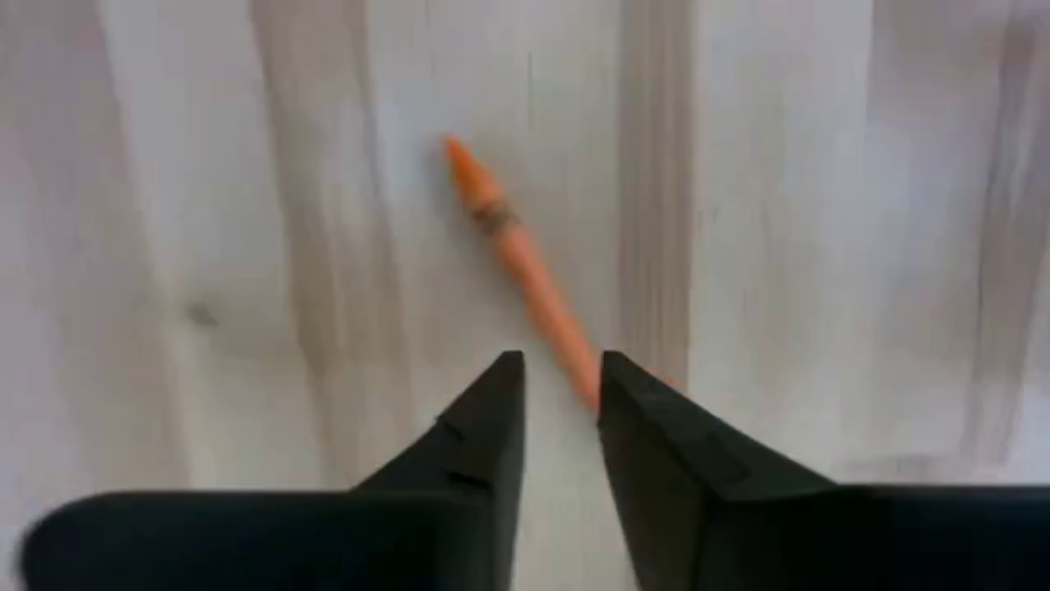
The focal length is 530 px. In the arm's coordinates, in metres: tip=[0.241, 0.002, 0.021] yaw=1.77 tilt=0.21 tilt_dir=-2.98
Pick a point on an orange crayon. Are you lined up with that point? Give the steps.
Orange crayon: at (524, 270)
Spot straight below the gripper: (562, 349)
Error right in the picture ≈ -0.009 m
Error up in the picture ≈ 0.020 m
Picture right, in the arm's axes = (cos(yaw), sin(yaw)) = (cos(1.77), sin(1.77)) = (-0.198, 0.980)
Picture up, in the arm's axes = (-sin(yaw), cos(yaw)) = (-0.980, -0.198)
Move = error right × picture right + error up × picture up = -0.009 × (-0.198, 0.980) + 0.020 × (-0.980, -0.198) = (-0.018, -0.013) m
Target = tip + move = (0.241, 0.002) + (-0.018, -0.013) = (0.223, -0.011) m
Length of the move = √((-0.018)² + (-0.013)²) = 0.022 m
Lined up (within 0.02 m)? 0.022 ≥ 0.02, so no
